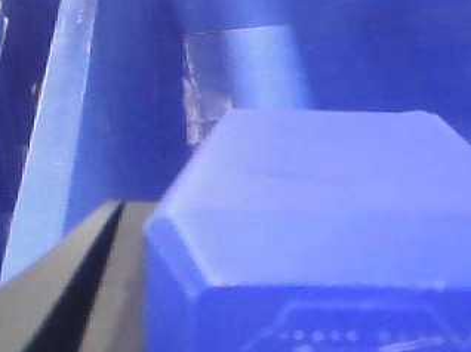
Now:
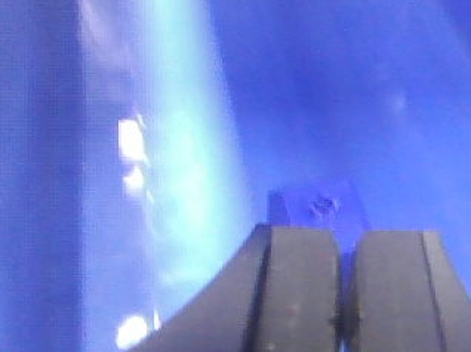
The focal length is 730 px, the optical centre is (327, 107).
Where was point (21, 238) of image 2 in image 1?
hidden
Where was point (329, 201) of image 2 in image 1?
hidden
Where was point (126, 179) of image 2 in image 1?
hidden
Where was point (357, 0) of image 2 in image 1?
[435, 36]
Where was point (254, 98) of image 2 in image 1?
hidden
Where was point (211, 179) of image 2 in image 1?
hidden
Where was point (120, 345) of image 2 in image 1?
hidden
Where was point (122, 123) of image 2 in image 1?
hidden
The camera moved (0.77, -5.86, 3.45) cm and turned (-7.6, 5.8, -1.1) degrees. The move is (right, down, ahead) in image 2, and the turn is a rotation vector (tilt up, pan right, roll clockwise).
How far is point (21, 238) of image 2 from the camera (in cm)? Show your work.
Match in image 1: hidden, so can't triangulate
Depth ≈ 36.0 cm
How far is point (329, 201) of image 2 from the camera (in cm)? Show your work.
Match in image 1: hidden, so can't triangulate
Depth ≈ 36.1 cm
